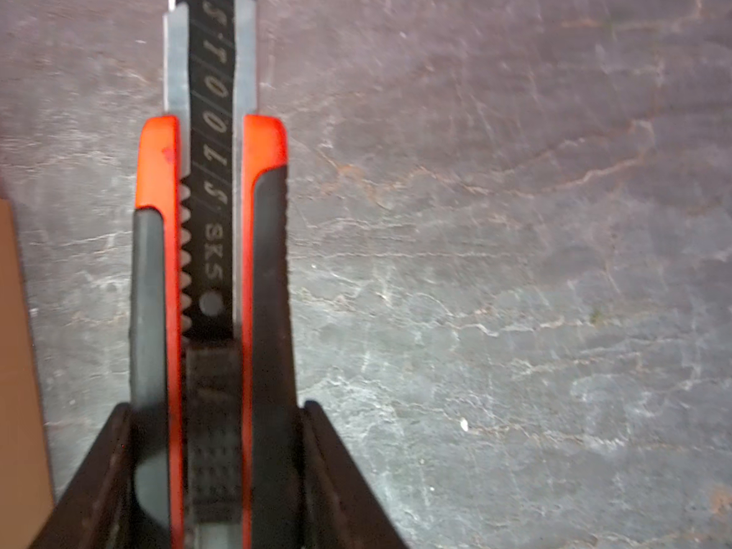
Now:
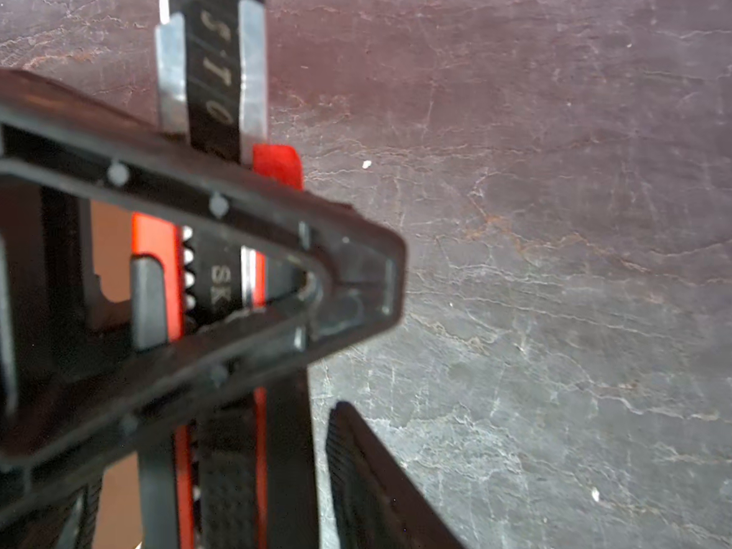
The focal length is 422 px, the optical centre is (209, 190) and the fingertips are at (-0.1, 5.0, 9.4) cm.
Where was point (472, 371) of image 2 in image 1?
[341, 330]
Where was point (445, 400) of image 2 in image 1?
[319, 365]
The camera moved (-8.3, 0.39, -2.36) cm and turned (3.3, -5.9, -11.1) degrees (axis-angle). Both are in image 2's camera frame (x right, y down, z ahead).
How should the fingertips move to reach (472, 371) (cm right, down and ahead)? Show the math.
Match in image 1: (341, 330)
Lens distortion: small
Without the rotation = (341, 330) rotated by (-3.3, 5.9, 11.1) degrees = (360, 392)
Disparity in x = 360 − 472 = -112 px
Pixels from centre = 360 − 209 = 151 px
Depth = (focal length × move right − pixels from centre × move ahead) / disparity = (422 × (-8.3) − 151 × (-2.36)) / (-112) = (-3502.6 − (-356.36)) / (-112) = -3146.24 / (-112) = 28.1 cm
Right of the camera ≈ 17.6 cm
Down from the camera ≈ 11.3 cm
Offset = (right, down, depth) − fingertips = (17.6, 11.3, 28.1) − (-0.1, 5.0, 9.4) = (17.7, 6.3, 18.7) cm
Between the fingers? no
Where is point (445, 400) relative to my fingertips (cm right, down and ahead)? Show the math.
Match in image 1: (319, 365)
Lens distortion: small
Without the rotation = (319, 365) rotated by (-3.3, 5.9, 11.1) degrees = (330, 423)
Disparity in x = 330 − 445 = -115 px
Pixels from centre = 330 − 209 = 121 px
Depth = (focal length × move right − pixels from centre × move ahead) / disparity = (422 × (-8.3) − 121 × (-2.36)) / (-115) = (-3502.6 − (-285.56)) / (-115) = -3217.04 / (-115) = 28.0 cm
Right of the camera ≈ 15.8 cm
Down from the camera ≈ 13.0 cm
Offset = (right, down, depth) − fingertips = (15.8, 13.0, 28.0) − (-0.1, 5.0, 9.4) = (15.9, 8.0, 18.6) cm
Between the fingers? no
